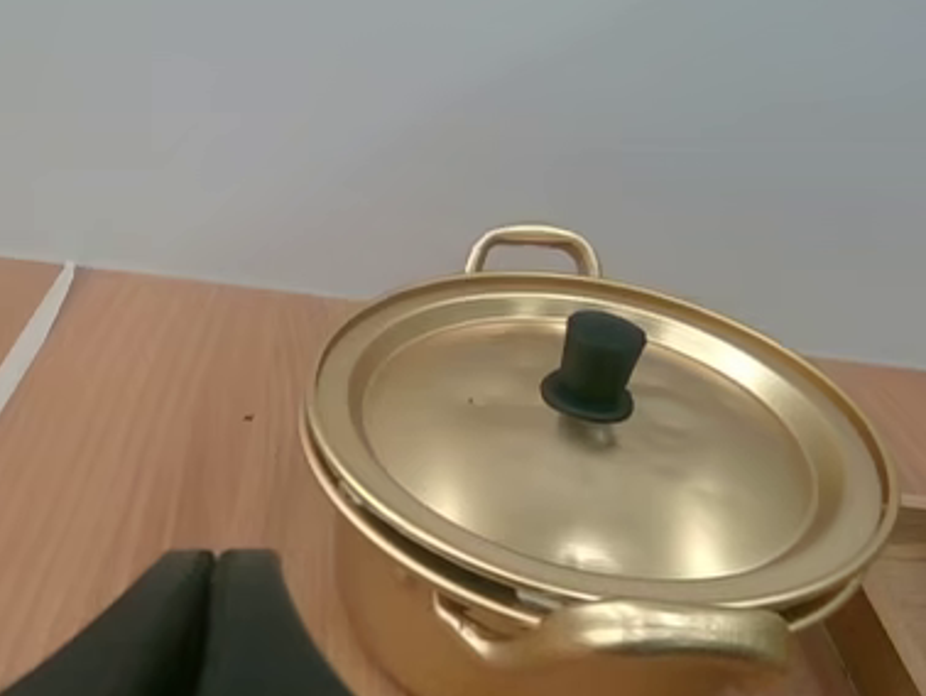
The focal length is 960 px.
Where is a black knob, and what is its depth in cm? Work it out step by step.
Location: (596, 366)
Edges: (578, 418), (619, 316)
Size in pixels = sqrt((619 - 578)^2 + (418 - 316)^2) = 110 px
Actual size: about 3.2 cm
Distance from the camera = focal length * actual size / size in pixels = 960 * 3.2 / 110 = 27.9 cm
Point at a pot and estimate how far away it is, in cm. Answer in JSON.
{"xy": [591, 525], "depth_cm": 24.5}
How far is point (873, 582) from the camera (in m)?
0.339
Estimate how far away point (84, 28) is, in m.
0.437
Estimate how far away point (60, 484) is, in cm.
34.9
